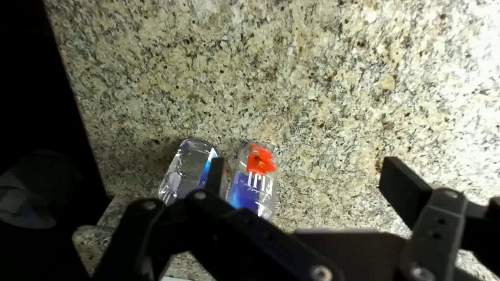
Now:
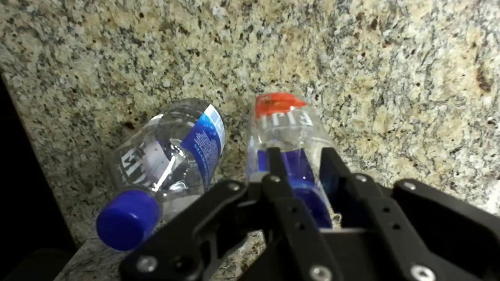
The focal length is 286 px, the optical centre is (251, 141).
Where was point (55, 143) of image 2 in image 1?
[104, 140]
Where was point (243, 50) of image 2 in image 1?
[239, 120]
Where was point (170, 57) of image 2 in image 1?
[191, 113]
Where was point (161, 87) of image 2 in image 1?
[182, 126]
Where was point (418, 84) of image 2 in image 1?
[340, 160]
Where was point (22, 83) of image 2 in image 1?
[88, 104]
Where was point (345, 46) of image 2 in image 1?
[302, 132]
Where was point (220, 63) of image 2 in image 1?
[223, 123]
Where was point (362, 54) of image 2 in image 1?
[311, 138]
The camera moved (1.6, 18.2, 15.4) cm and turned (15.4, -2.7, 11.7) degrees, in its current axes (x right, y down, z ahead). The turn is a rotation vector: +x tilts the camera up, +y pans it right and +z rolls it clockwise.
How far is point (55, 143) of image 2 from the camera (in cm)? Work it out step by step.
In image 1: (104, 140)
Lens distortion: small
With the camera's turn undone = (104, 140) rotated by (-15.4, 2.7, -11.7) degrees = (125, 247)
Disparity in y = 247 - 143 = 104 px
Pixels from centre = 247 - 141 = 106 px
Depth = (focal length * move down - pixels from centre * move ahead) / disparity = (286 * 18.2 - 106 * 15.4) / 104 = (5205.2 - 1632.4) / 104 = 3572.8 / 104 = 34.4 cm
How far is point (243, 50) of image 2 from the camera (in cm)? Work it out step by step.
In image 1: (239, 120)
Lens distortion: small
With the camera's turn undone = (239, 120) rotated by (-15.4, 2.7, -11.7) degrees = (256, 199)
Disparity in y = 199 - 50 = 149 px
Pixels from centre = 199 - 141 = 58 px
Depth = (focal length * move down - pixels from centre * move ahead) / disparity = (286 * 18.2 - 58 * 15.4) / 149 = (5205.2 - 893.2) / 149 = 4312 / 149 = 28.9 cm
